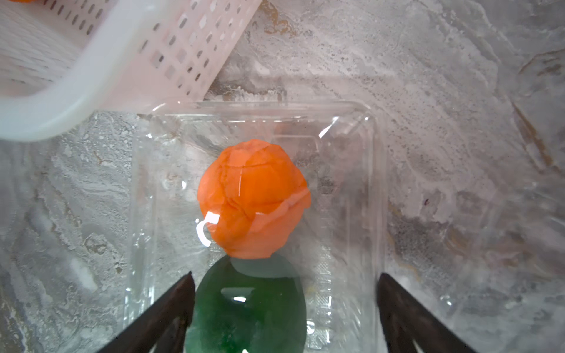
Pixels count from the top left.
The distance from the camera to the surface at <457, 223> comes out to 14.6 centimetres.
From the viewpoint of this photo, the surface at <294, 87> is 16.5 centimetres away.
In this image, the depth of the surface at <475, 244> is roughly 14.4 centimetres.
Of the surface at <234, 197> and the surface at <315, 203>, the one farther from the camera is the surface at <315, 203>.
The distance from the camera to the surface at <276, 58> is 16.9 centimetres.
From where the picture was taken, the surface at <393, 257> is about 14.8 centimetres away.
